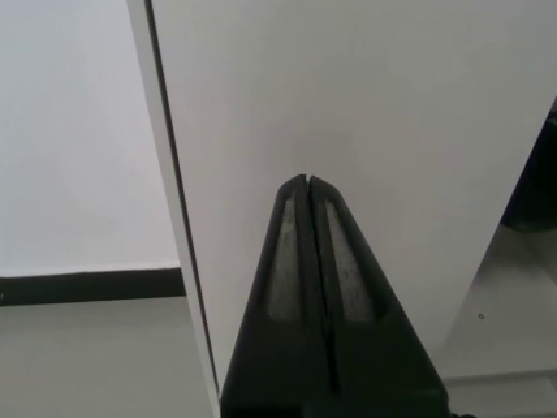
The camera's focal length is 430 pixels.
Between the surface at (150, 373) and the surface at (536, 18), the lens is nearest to the surface at (536, 18).
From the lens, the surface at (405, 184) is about 288 mm away.
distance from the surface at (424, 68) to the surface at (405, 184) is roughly 80 mm
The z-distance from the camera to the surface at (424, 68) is 236 mm.
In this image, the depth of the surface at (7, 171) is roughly 563 mm.
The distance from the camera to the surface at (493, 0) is 217 mm.
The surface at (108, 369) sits 636 mm from the camera.
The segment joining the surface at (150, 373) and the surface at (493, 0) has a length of 625 mm.
